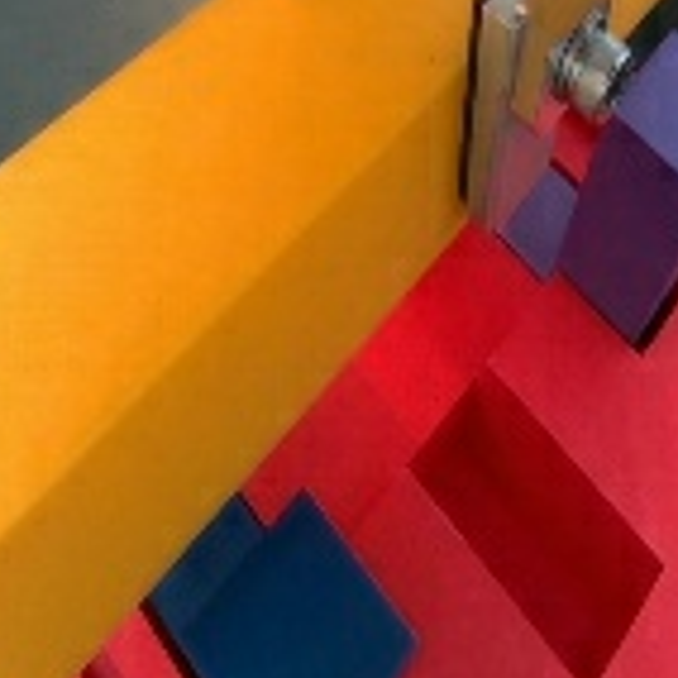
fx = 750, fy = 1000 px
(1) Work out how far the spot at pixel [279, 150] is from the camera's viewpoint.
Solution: approx. 4.1 in
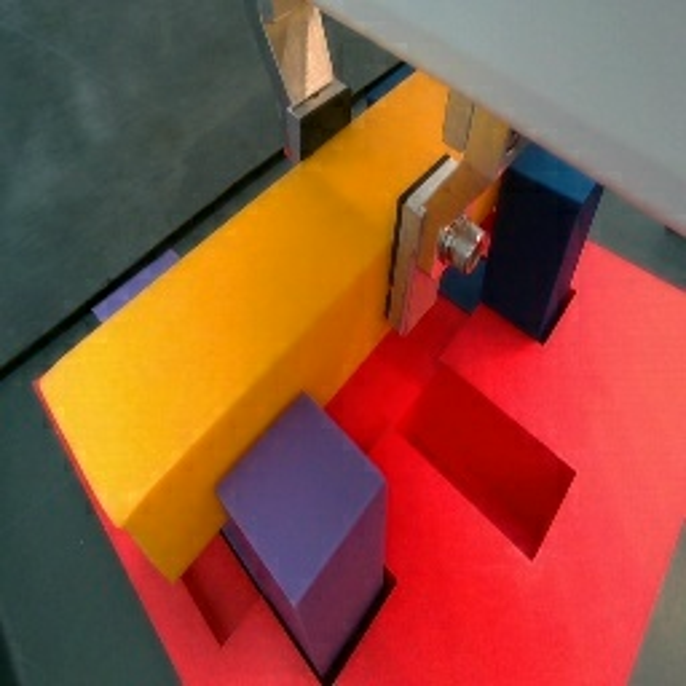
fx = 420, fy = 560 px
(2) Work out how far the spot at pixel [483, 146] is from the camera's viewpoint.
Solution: approx. 3.7 in
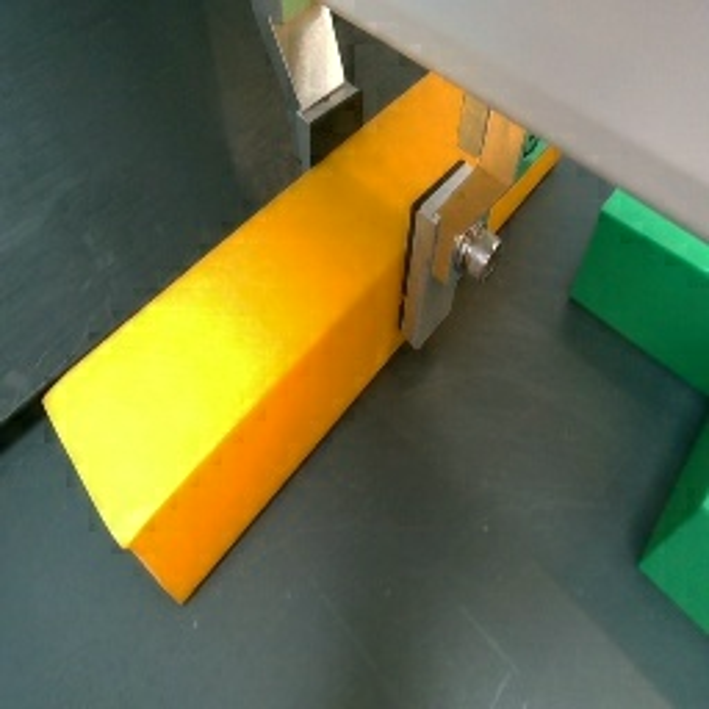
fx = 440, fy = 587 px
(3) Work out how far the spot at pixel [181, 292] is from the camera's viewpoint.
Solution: approx. 4.2 in
